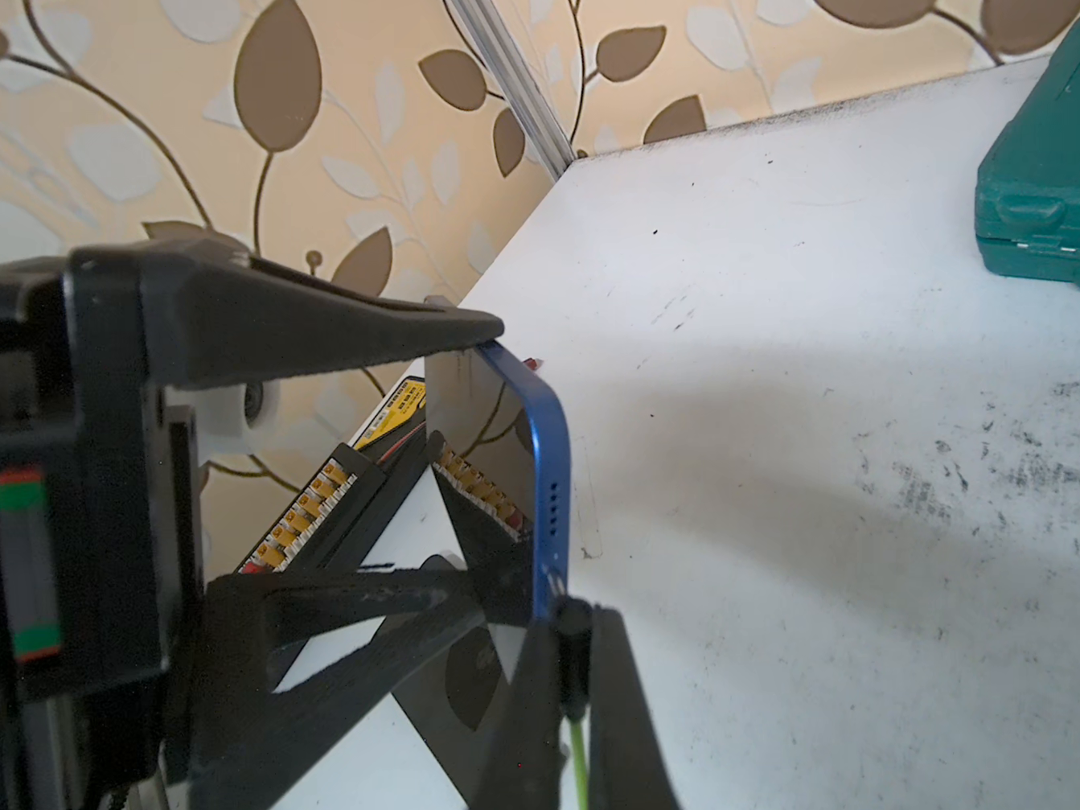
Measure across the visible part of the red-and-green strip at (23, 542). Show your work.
Actual span ≈ 3.3 cm
Edge pixels: (15, 467), (38, 661)
Span in the image = sqrt((38 - 15)^2 + (661 - 467)^2) = 195 px
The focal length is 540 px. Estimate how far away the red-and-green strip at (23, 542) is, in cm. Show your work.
Depth = focal length * actual span / span in the image = 540 * 3.3 / 195 = 9.1 cm
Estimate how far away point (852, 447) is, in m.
0.281
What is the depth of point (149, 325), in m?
0.096
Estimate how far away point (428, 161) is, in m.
0.670
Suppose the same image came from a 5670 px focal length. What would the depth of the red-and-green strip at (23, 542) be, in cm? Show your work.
Depth = focal length * actual span / span in the image = 5670 * 3.3 / 195 = 96.0 cm
